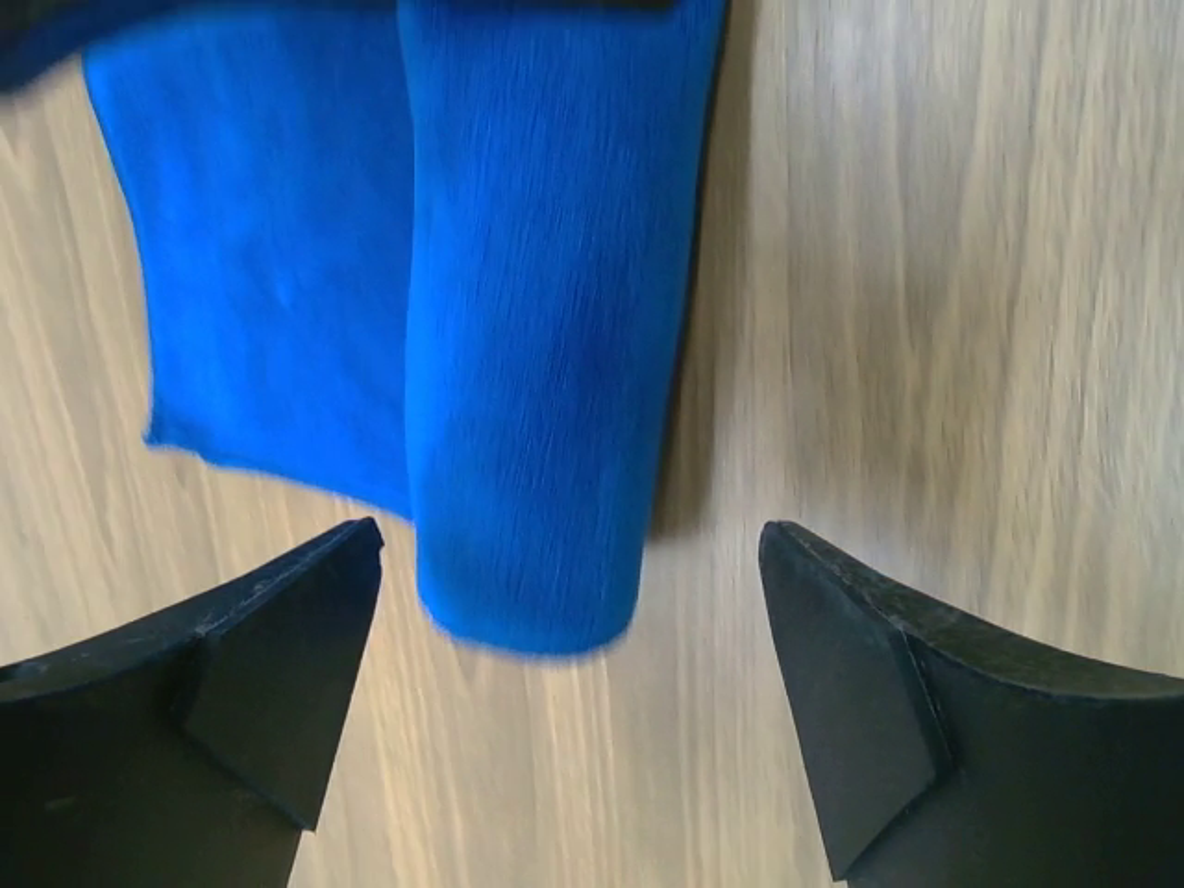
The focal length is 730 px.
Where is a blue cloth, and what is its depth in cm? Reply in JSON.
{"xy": [557, 121], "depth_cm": 14.2}
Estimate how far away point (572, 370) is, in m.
0.152
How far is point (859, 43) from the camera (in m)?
0.146
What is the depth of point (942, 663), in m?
0.076
